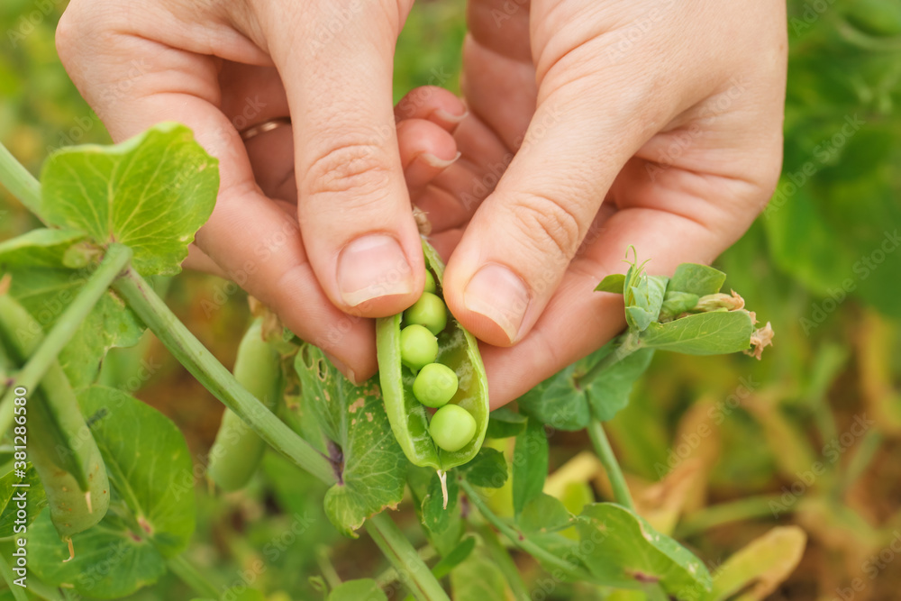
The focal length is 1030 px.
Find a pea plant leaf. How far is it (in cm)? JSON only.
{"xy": [352, 441], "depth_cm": 22.4}
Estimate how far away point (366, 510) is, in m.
0.216
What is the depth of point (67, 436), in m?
0.182
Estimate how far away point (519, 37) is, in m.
0.345
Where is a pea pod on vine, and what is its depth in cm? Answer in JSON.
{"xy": [404, 380], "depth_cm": 23.6}
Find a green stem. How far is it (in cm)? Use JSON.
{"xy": [220, 377], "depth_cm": 20.9}
